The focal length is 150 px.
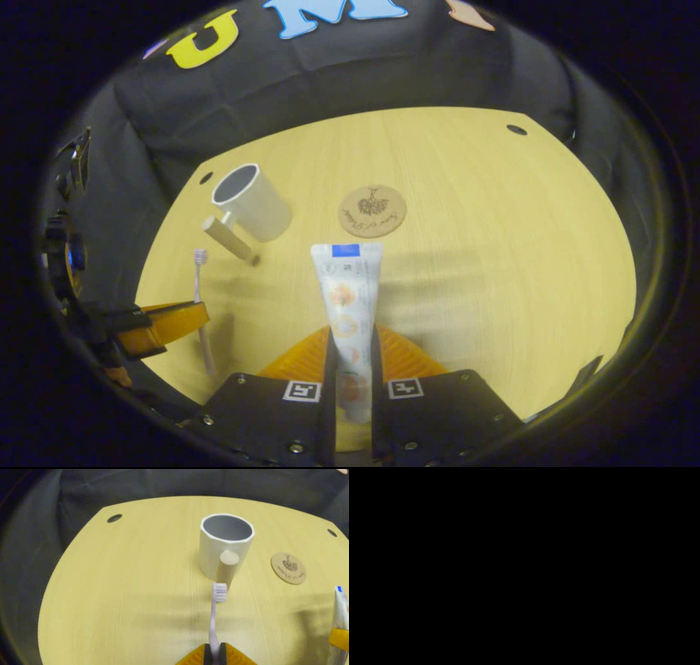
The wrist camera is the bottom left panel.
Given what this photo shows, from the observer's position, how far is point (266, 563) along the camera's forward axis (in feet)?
0.945

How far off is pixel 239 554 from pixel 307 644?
0.246 m

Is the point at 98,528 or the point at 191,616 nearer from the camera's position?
the point at 191,616

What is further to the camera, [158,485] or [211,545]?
[158,485]

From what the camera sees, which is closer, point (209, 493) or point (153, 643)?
point (153, 643)

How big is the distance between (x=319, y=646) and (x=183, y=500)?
2.182 ft

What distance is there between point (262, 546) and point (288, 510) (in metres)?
0.371

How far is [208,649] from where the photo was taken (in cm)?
11.2

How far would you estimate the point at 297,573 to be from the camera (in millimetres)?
255

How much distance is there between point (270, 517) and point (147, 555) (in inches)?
17.06

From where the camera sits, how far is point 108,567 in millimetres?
336

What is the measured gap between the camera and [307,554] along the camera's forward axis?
29.3 cm

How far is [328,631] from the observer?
0.484 ft

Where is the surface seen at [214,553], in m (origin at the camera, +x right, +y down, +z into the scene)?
(0.059, -0.024, 0.213)

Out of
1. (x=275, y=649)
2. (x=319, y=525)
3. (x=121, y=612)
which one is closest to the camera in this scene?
(x=275, y=649)

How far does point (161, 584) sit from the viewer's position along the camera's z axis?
0.284m

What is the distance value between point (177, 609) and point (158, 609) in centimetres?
3.4

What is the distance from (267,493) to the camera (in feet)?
1.590

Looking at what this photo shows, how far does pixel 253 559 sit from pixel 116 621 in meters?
0.327

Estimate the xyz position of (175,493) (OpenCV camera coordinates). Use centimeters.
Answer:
(-2.1, -38.3, 59.0)

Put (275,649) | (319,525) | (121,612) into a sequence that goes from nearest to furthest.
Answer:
(275,649) → (121,612) → (319,525)

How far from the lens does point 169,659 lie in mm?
188

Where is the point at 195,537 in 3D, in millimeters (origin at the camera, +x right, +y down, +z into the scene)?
(51, -87, 363)
